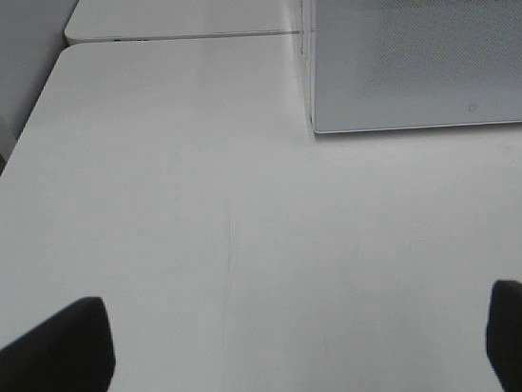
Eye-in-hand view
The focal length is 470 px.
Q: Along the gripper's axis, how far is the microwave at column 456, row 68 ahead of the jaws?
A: I'd say 0.402 meters.
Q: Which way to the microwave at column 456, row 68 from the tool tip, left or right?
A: Hmm, right.
